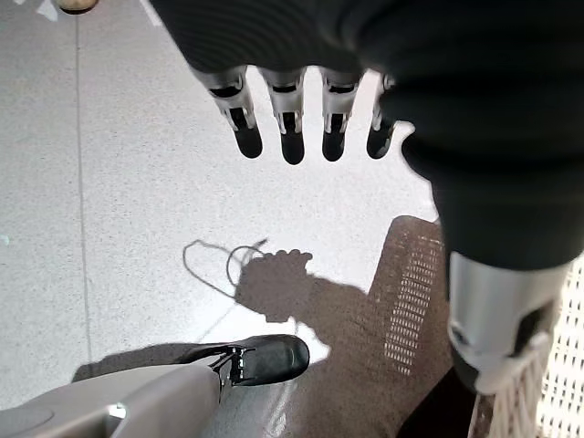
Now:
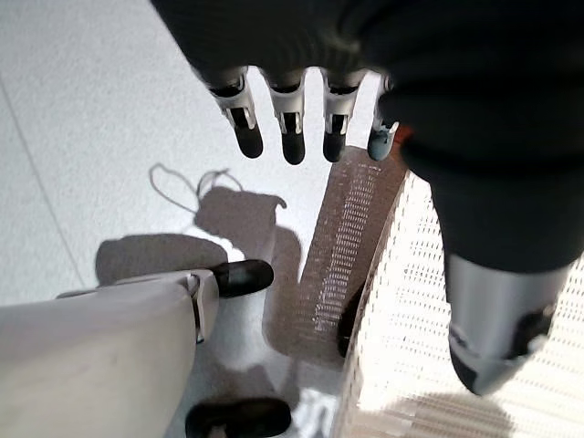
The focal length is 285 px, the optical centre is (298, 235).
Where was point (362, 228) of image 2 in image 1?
[424, 313]
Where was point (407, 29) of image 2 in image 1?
on the gripper
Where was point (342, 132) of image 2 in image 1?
on the gripper
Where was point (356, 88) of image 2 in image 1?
on the gripper
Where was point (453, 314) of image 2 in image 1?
on the gripper
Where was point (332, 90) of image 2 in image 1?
on the gripper
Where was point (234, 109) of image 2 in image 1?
on the gripper
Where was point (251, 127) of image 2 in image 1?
on the gripper
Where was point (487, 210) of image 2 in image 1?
on the gripper
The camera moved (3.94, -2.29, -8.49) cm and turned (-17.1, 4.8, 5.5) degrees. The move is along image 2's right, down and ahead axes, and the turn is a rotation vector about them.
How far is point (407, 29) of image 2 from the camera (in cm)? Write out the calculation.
Match in image 1: it moves with the camera, so can't triangulate
Depth by eye ≈ 5.2 cm
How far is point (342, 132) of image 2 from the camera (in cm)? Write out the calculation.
Match in image 1: it moves with the camera, so can't triangulate
Depth by eye ≈ 18.0 cm
